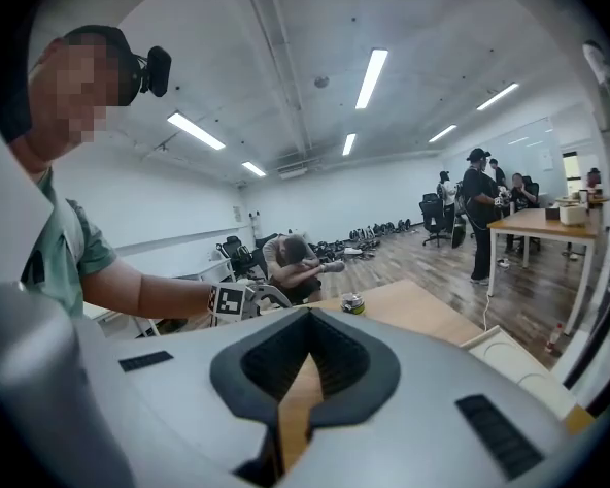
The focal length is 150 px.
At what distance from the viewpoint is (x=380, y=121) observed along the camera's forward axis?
347.9 cm

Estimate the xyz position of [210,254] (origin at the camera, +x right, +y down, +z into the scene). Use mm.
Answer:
(-2540, 300, 3869)

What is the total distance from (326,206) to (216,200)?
11.767ft

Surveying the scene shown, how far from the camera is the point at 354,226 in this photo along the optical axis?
522.7 centimetres

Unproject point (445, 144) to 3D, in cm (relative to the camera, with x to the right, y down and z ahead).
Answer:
(524.0, -362.7, 388.2)

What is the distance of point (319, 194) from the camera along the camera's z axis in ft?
17.144

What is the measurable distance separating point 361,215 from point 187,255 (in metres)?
5.209

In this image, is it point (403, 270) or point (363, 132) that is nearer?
point (403, 270)

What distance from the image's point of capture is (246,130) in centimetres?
293.3

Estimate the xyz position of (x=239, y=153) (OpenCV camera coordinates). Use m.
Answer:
(-1.847, -2.499, 3.768)

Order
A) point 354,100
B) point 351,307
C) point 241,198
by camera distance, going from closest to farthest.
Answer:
point 351,307 < point 354,100 < point 241,198

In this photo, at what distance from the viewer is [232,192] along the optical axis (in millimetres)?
5243

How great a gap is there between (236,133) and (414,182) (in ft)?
18.833

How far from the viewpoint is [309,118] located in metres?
3.096

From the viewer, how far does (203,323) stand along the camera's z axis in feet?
7.178

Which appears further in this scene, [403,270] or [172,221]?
[172,221]

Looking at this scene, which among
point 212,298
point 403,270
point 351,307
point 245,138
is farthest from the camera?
point 245,138

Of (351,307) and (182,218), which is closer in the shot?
(351,307)

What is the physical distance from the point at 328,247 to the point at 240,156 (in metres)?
3.960

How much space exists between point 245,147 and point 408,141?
550.6cm

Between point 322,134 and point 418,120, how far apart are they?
3240 mm

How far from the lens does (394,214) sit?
4918mm

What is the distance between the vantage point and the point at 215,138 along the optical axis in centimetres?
211.4
